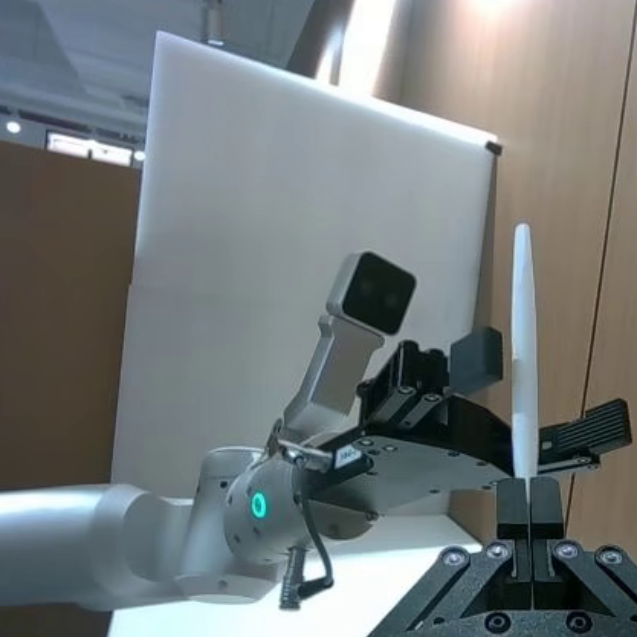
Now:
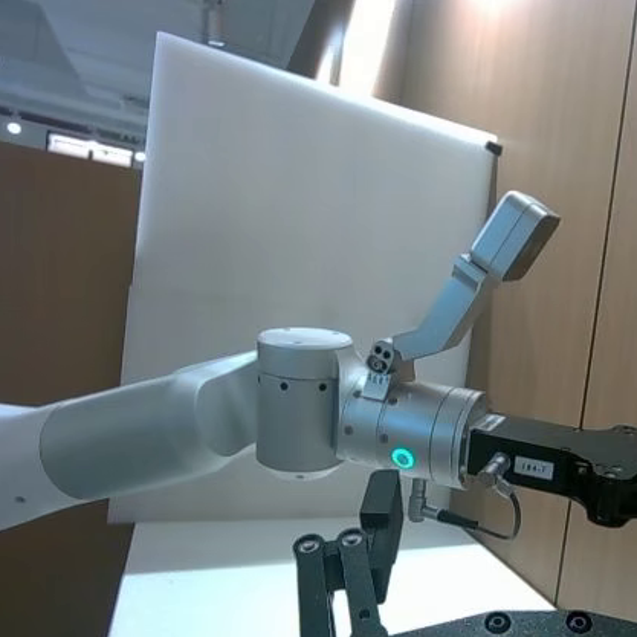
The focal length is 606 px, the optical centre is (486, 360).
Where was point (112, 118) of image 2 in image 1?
[111, 117]
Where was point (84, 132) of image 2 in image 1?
[84, 131]
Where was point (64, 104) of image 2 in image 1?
[63, 103]
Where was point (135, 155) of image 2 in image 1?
[134, 154]
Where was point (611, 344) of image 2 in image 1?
[611, 345]
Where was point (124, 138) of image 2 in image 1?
[123, 137]
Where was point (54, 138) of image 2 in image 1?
[53, 137]
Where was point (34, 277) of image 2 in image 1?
[33, 276]
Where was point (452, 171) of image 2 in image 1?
[452, 172]
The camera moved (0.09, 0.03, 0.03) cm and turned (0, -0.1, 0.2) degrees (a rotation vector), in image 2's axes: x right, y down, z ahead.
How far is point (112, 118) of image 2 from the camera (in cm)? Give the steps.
In image 1: (111, 117)
Lens distortion: small
With the camera's turn undone = (111, 117) rotated by (0, 0.1, -0.2) degrees = (112, 119)
Parallax in y = 119 - 118 = 1 px, too small to triangulate
Depth: about 300.2 cm
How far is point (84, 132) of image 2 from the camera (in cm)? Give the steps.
In image 1: (84, 131)
Lens distortion: small
With the camera's turn undone = (84, 131) rotated by (0, 0.1, -0.2) degrees = (85, 133)
Parallax in x = 85 - 84 = 1 px, too small to triangulate
Depth: about 296.7 cm
